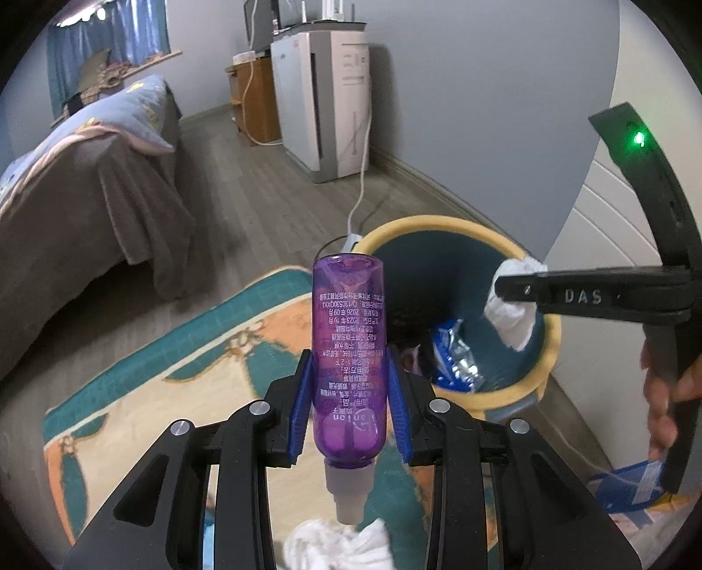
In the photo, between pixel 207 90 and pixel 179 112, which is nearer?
pixel 179 112

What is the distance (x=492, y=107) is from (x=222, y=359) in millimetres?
741

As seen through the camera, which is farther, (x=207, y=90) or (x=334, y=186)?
(x=207, y=90)

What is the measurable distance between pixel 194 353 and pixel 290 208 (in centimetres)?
68.1

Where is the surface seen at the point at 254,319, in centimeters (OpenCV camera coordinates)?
(-10.6, 3.2, 28.1)

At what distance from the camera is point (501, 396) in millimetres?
196

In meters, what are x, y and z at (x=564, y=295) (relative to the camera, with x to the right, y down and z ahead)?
(0.097, 0.003, 0.095)

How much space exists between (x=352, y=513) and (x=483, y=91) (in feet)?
2.55

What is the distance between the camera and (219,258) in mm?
706

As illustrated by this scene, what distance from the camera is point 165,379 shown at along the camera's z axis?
235mm

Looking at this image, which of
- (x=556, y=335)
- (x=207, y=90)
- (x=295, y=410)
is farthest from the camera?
(x=207, y=90)

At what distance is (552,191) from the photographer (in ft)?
1.50

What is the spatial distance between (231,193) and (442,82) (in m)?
0.84

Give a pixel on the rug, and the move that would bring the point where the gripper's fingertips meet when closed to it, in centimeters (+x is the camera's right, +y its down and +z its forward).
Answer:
(175, 350), offset (-19.9, 3.4, 12.2)

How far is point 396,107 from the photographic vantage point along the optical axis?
2.515ft

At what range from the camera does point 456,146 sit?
0.65 meters

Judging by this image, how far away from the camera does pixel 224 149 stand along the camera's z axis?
51.16 inches

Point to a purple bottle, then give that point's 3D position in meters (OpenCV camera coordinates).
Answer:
(348,333), at (-0.001, 0.016, 0.101)

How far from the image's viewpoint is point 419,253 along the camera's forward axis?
1.220ft
